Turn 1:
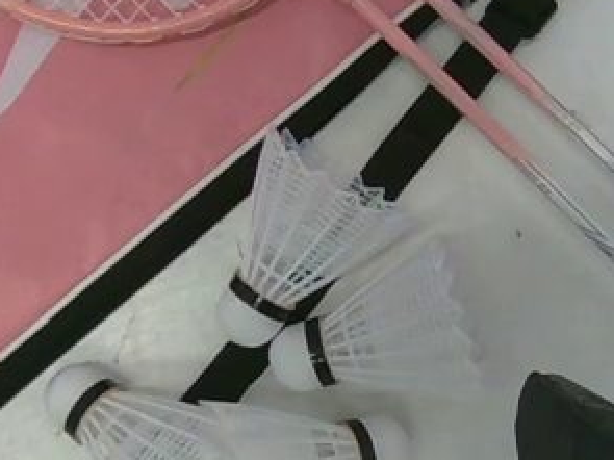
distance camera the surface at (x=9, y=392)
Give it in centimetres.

34.4 centimeters

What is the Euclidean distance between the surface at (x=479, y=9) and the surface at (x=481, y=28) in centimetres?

1.6 centimeters

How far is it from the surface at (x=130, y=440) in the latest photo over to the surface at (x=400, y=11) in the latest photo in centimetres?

19.1 centimeters

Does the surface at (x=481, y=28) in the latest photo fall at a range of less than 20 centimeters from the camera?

no

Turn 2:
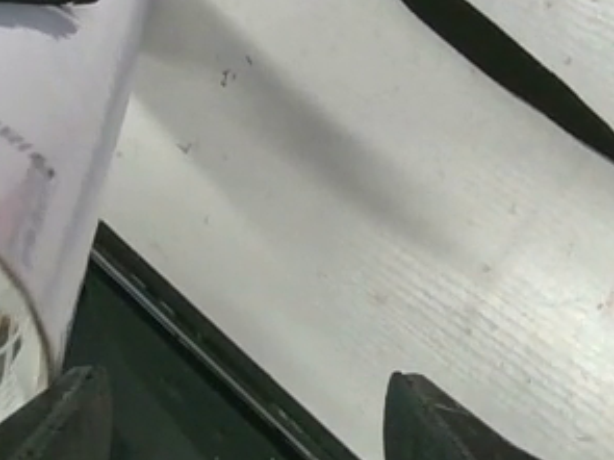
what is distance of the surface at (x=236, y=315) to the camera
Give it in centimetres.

45.4 centimeters

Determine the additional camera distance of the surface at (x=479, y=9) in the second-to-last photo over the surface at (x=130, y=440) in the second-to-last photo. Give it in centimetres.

5.4 centimeters

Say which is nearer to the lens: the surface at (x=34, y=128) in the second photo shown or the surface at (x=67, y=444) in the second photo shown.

the surface at (x=67, y=444) in the second photo shown

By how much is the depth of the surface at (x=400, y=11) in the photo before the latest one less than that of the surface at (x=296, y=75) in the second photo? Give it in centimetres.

8.2 centimeters

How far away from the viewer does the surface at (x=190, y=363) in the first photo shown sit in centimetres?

35.3 centimeters

